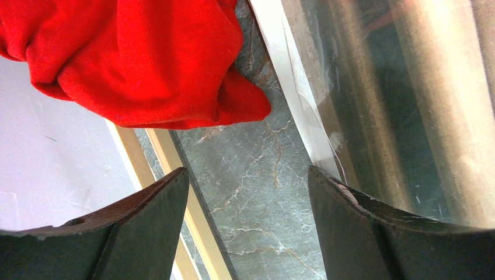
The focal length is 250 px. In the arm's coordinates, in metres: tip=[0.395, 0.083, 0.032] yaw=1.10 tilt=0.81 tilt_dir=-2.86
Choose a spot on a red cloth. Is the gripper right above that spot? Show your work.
Red cloth: pixel (133, 58)
Spot straight below the gripper: (269, 159)
Error right in the picture ~ -0.047 m
Error up in the picture ~ 0.065 m
Picture right, in the arm's axes = (cos(yaw), sin(yaw)) = (cos(1.10), sin(1.10)) = (0.454, 0.891)
Picture up, in the arm's axes = (-sin(yaw), cos(yaw)) = (-0.891, 0.454)
Move = error right * picture right + error up * picture up = -0.047 * (0.454, 0.891) + 0.065 * (-0.891, 0.454) = (-0.079, -0.012) m
Goal = tip + move = (0.395, 0.083) + (-0.079, -0.012) = (0.316, 0.071) m
Distance to move = sqrt((-0.079)**2 + (-0.012)**2) = 0.080 m
Lined up (within 0.02 m)? 0.080 >= 0.02, so no
